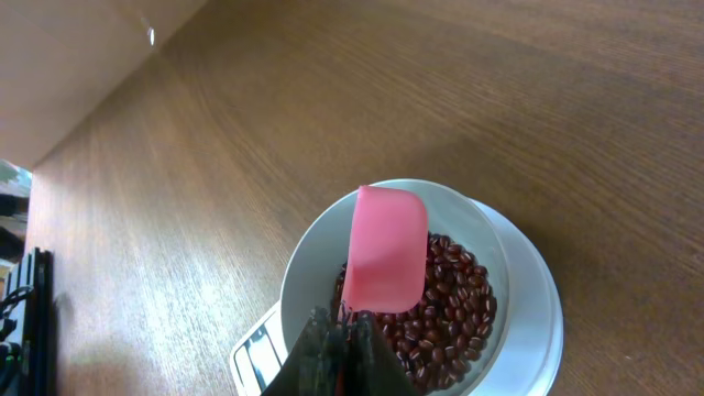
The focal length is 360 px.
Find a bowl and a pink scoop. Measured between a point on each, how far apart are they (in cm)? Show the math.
Bowl: at (458, 220), depth ≈ 19.6 cm
Pink scoop: at (385, 279), depth ≈ 9.7 cm
Offset in the image plane ≈ 5.1 cm
Depth offset = 19.6 - 9.7 = 9.9 cm
Total distance = sqrt(offset in the image plane^2 + depth offset^2) = sqrt(5.1^2 + 9.9^2) = 11.1 cm
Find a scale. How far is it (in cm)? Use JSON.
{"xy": [521, 374], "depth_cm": 17.3}
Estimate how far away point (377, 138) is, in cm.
34.7
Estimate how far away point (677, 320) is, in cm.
18.5
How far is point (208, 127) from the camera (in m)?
0.509
